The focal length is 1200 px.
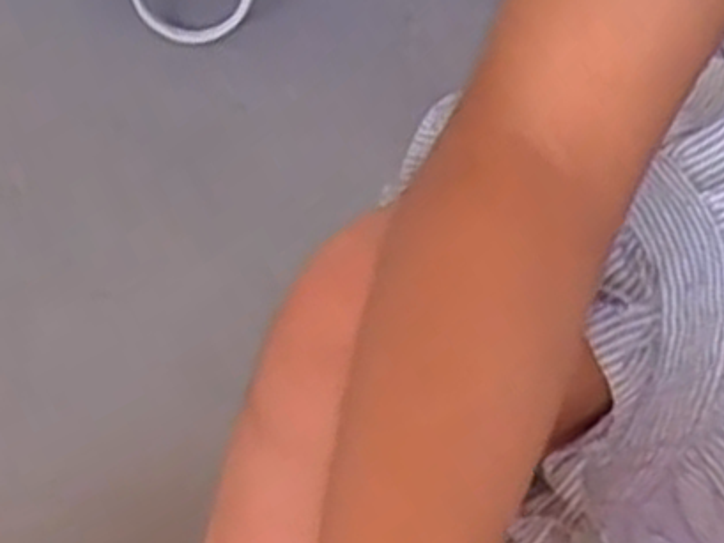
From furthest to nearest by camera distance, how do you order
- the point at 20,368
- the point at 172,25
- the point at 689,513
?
the point at 172,25 → the point at 20,368 → the point at 689,513

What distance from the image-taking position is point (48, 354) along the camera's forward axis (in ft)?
3.33

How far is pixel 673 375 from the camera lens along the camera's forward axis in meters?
0.43

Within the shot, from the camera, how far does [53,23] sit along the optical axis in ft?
3.92

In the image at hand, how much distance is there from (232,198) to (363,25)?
230 millimetres

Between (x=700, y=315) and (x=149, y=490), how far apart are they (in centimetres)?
55.4

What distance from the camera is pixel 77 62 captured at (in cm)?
119.4

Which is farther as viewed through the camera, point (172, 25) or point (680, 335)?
point (172, 25)

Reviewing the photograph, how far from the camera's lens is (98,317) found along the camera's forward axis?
40.96 inches

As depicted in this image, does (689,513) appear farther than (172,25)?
No

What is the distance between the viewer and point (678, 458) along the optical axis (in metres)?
0.48

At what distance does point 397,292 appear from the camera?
33.4 centimetres

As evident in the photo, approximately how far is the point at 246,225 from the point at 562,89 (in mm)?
794

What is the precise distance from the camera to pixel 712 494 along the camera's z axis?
0.48 metres

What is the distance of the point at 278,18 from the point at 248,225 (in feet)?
0.74

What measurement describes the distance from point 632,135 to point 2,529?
642 mm

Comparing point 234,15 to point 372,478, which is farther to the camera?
point 234,15

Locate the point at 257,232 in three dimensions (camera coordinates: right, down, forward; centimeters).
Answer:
(-9.8, -3.6, 111.6)

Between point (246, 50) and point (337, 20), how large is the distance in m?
0.10

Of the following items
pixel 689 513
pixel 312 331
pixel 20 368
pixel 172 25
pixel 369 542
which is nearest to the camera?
pixel 369 542

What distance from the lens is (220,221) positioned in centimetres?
110.9

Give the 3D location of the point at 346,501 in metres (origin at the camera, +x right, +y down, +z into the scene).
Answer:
(-0.004, 0.057, 0.296)

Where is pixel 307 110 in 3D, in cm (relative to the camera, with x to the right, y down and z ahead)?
(-5.5, -15.9, 118.7)
